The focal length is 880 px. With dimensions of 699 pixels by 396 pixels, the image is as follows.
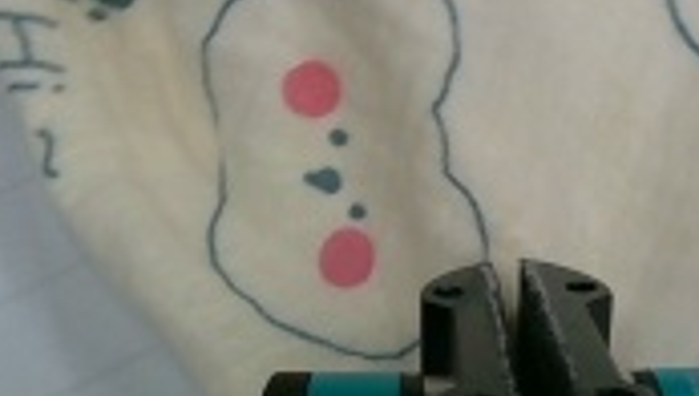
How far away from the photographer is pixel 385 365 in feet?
0.351

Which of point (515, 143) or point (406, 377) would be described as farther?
point (515, 143)

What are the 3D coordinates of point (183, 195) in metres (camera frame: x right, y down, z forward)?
(-0.024, 0.000, 0.134)

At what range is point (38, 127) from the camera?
149 millimetres

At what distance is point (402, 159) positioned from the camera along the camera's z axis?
124 mm

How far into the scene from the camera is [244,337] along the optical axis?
0.376 ft

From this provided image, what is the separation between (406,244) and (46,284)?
0.062 meters

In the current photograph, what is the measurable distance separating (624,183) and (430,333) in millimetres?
36

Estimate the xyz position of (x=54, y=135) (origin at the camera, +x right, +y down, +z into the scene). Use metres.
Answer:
(-0.047, -0.010, 0.147)

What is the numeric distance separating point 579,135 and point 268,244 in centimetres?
4.5

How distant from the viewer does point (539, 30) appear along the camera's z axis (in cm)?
13.3

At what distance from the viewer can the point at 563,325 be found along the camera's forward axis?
0.086m

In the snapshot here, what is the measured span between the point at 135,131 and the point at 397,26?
4.5 cm

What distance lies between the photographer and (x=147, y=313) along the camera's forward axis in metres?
0.125

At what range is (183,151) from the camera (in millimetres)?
139

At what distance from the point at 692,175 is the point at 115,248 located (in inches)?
3.20

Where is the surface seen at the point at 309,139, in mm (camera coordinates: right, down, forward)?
(-6, -8, 132)

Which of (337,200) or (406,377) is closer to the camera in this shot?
(406,377)

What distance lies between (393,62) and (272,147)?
0.022 m

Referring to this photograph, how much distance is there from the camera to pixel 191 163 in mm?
137
